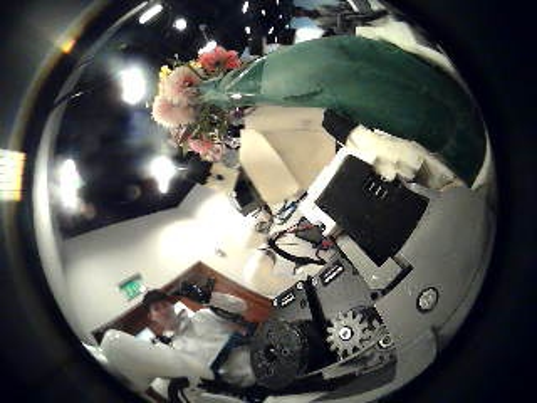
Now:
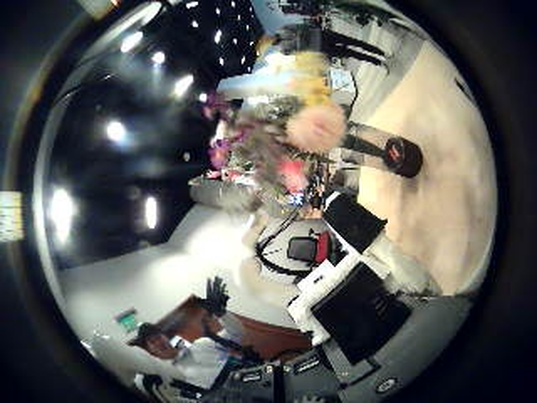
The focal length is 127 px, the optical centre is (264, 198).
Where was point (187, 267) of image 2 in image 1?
[195, 233]
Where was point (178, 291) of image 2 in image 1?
[185, 256]
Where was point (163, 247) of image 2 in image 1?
[172, 212]
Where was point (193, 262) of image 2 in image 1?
[202, 228]
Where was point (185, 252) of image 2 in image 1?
[193, 217]
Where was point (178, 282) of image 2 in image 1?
[185, 247]
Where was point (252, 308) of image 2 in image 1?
[254, 279]
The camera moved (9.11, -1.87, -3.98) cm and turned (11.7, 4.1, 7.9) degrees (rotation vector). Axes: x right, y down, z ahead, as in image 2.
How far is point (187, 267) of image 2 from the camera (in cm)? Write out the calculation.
Match in image 1: (195, 233)
Lens distortion: too large to triangulate
Depth ~ 176.8 cm
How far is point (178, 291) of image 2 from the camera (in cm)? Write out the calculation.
Match in image 1: (185, 256)
Lens distortion: too large to triangulate
Depth ~ 128.5 cm
